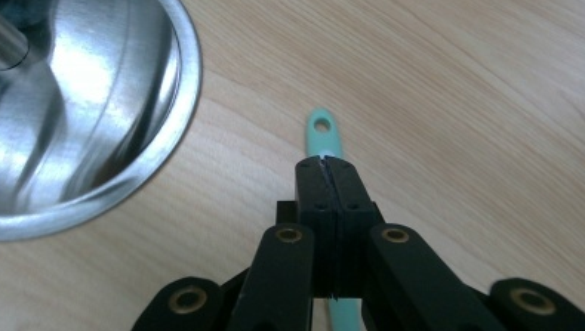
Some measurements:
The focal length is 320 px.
[request] Does point 70,129 appear deeper in the image than point 329,259? Reply YES or NO.
[reply] YES
[request] i need the depth for point 175,217
[reply] 136 mm
[request] Estimate depth: point 517,253.
[reply] 141 mm
[request] Compute the depth of point 227,24 in camera coordinates.
[reply] 161 mm
[request] Based on this photo, what's the distance between point 70,129 and point 517,253?
[reply] 205 mm
[request] Report the depth value at point 567,238.
[reply] 144 mm
